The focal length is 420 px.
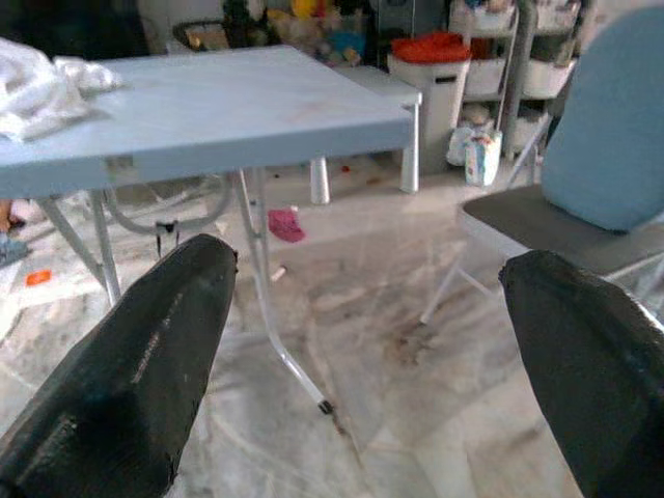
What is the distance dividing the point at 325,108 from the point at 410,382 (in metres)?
0.733

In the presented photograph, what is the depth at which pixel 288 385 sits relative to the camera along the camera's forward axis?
1053mm

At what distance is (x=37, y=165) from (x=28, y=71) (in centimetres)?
21.7

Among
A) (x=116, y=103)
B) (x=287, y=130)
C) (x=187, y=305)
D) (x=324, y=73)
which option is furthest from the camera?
(x=324, y=73)

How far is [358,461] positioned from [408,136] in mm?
695

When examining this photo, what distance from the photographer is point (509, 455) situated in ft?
2.931

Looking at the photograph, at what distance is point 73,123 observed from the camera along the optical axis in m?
0.557

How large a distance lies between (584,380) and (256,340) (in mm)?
1157

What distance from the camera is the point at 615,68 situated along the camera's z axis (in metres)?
0.866

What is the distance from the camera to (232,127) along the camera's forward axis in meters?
0.540

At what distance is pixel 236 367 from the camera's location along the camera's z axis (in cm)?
109.8

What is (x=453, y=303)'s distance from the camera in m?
1.292

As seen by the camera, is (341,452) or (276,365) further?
(276,365)

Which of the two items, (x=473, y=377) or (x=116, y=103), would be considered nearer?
(x=116, y=103)

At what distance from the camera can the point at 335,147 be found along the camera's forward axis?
530 mm

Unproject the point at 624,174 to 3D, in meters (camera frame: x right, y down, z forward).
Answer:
(0.587, -0.149, 0.846)

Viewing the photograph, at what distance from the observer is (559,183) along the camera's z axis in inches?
37.12

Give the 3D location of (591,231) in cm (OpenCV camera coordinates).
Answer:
(54.1, -3.4, 87.8)

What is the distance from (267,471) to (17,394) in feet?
2.241

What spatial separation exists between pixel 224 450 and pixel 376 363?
42.1 centimetres

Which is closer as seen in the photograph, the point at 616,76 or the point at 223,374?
the point at 616,76

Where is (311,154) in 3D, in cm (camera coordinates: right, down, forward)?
(-2.8, -11.8, 52.7)

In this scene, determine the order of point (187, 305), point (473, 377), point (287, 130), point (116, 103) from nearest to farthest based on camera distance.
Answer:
point (187, 305) < point (287, 130) < point (116, 103) < point (473, 377)
